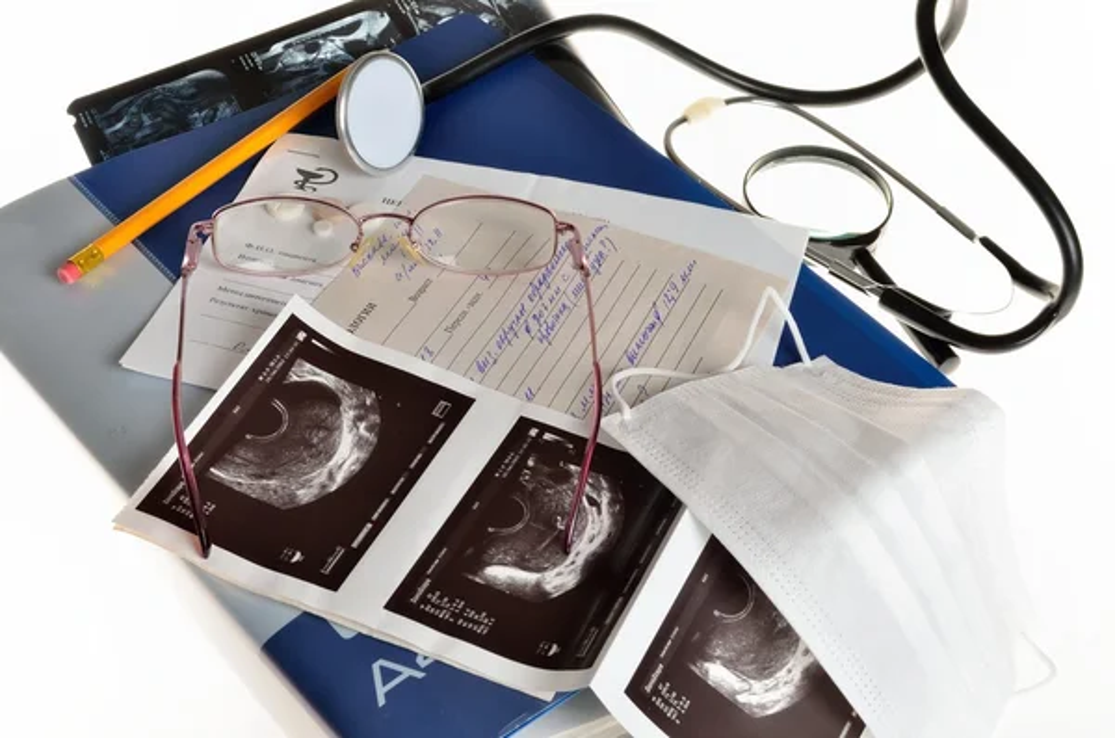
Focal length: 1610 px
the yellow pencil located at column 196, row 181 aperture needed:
7 millimetres
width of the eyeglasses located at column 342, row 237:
133 millimetres
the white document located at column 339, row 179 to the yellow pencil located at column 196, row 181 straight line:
51 millimetres
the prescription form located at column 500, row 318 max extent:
205 millimetres
